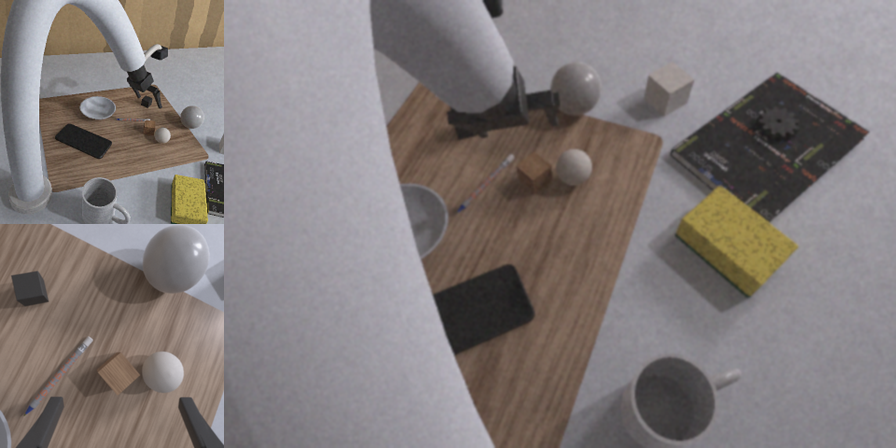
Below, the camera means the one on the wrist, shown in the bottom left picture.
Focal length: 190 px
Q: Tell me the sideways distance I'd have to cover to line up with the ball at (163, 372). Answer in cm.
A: 4.0 cm right
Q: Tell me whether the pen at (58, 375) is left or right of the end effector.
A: left
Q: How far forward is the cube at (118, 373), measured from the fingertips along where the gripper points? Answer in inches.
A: 2.8 in
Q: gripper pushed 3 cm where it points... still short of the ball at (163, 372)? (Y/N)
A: Y
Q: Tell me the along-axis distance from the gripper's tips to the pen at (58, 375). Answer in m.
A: 0.081 m
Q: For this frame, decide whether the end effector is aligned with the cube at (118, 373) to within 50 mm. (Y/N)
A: Y
